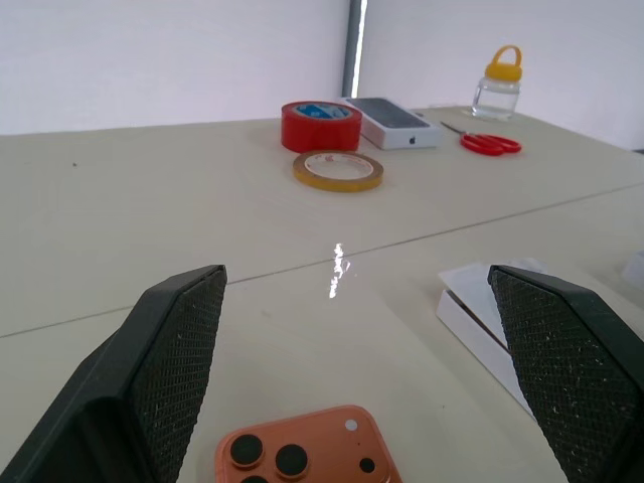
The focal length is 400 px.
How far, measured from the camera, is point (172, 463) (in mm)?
68

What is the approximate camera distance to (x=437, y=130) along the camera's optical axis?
570 millimetres

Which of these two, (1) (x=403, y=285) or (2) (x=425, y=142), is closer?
(1) (x=403, y=285)

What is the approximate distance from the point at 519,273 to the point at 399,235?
0.268 metres

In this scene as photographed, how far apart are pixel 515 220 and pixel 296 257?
0.236 meters

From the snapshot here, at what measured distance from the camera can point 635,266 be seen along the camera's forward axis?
12.76 inches

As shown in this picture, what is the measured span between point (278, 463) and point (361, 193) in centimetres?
30.7

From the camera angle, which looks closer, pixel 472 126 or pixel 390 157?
pixel 390 157

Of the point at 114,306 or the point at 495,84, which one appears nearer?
the point at 114,306

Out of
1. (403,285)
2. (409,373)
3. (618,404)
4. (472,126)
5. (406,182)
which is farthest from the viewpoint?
(472,126)

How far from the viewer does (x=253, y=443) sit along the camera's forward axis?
6.80 inches

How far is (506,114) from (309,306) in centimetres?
64.9

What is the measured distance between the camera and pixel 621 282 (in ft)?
1.049

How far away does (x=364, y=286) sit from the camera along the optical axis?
293 millimetres

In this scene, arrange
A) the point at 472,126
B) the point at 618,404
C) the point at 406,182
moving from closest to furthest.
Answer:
the point at 618,404
the point at 406,182
the point at 472,126

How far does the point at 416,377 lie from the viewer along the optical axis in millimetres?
226

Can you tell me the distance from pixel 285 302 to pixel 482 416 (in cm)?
13.6

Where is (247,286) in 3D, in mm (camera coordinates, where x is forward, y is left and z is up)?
(282, 53, -29)

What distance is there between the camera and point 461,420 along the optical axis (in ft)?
0.669

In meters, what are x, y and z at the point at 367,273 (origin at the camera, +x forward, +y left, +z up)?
(0.306, -0.035, -0.022)

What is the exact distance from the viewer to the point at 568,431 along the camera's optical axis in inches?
2.81

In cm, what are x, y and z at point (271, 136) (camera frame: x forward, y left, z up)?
(57.1, 7.3, 15.7)

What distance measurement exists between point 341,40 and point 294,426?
910mm
